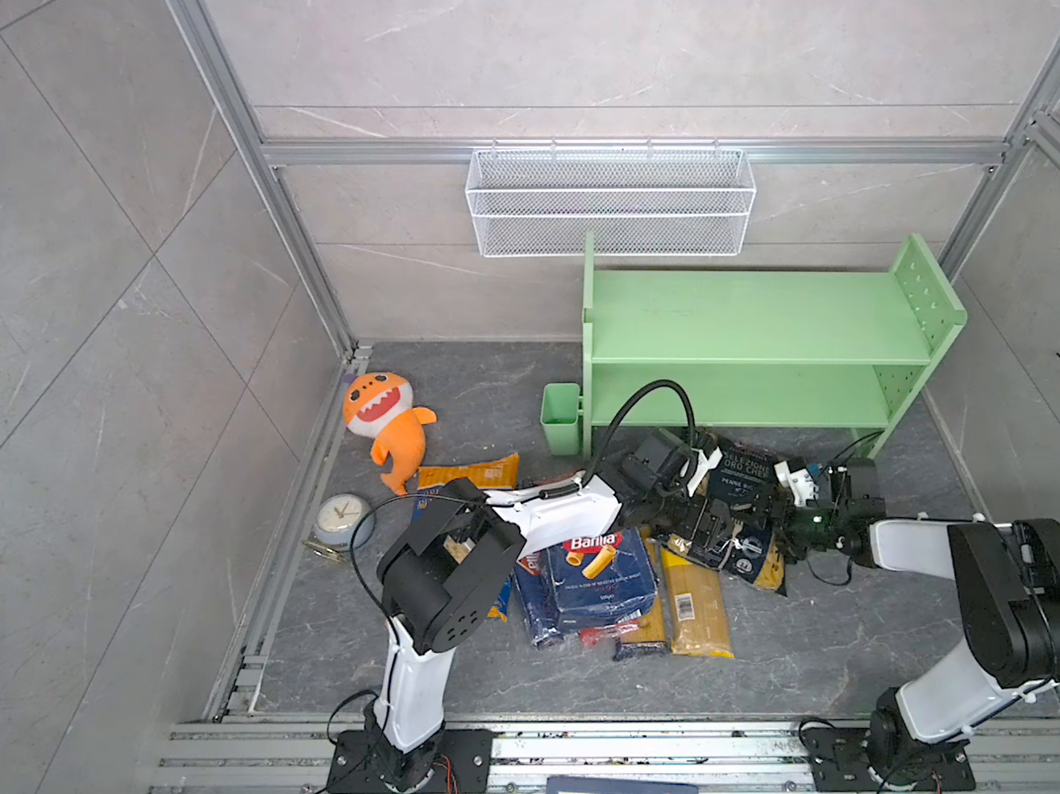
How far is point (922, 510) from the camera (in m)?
0.985
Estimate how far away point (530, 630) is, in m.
0.831
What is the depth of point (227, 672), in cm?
87.0
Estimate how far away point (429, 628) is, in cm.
49.5
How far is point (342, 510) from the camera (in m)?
0.938
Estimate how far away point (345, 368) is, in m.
1.258
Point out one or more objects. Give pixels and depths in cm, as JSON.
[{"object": "blue Barilla spaghetti box", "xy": [542, 628], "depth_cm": 82.6}]
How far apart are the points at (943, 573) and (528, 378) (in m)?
0.795
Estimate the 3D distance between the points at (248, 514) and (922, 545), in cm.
95.7
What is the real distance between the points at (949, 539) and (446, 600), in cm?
45.1
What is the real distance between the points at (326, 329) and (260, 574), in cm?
49.0
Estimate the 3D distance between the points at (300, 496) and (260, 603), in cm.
19.2
